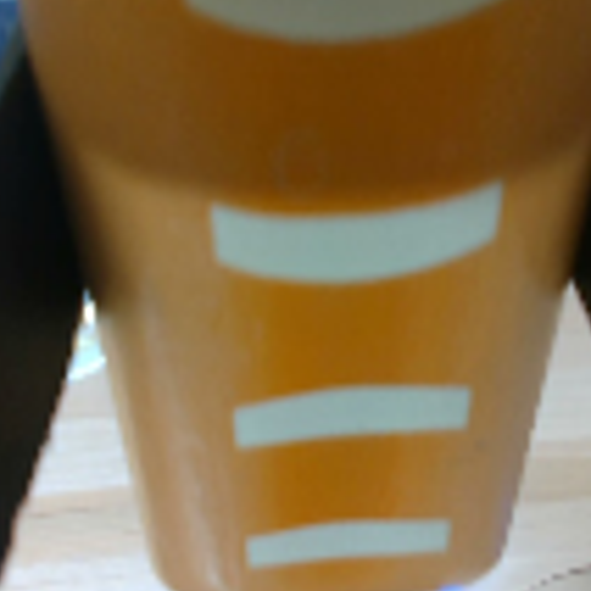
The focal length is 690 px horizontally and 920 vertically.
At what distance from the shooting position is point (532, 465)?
1.206 feet

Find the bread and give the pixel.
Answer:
(337, 259)

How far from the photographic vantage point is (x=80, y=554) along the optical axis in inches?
15.23

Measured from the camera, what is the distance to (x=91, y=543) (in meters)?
0.382

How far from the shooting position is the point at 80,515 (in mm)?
371

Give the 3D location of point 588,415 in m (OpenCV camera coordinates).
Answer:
(0.148, 0.045, 0.352)

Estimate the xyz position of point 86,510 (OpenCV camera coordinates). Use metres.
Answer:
(-0.110, 0.085, 0.369)

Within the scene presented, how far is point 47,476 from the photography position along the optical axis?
0.357 m

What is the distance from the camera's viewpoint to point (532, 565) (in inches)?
15.88

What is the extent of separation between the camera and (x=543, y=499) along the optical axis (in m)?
0.380

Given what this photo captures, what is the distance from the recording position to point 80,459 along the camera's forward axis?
35.2 cm
